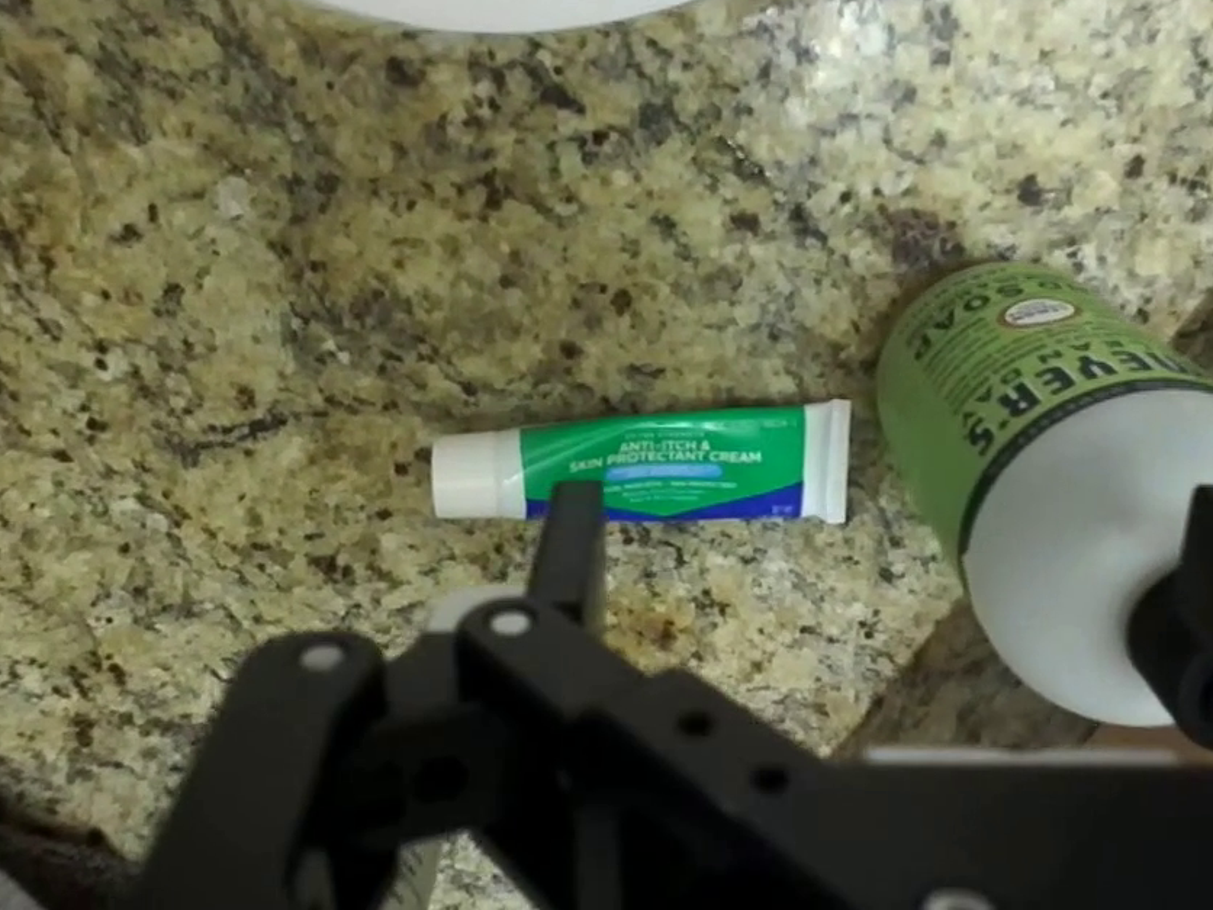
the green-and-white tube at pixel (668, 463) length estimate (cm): 11.6
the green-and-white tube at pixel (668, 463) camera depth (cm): 29.5
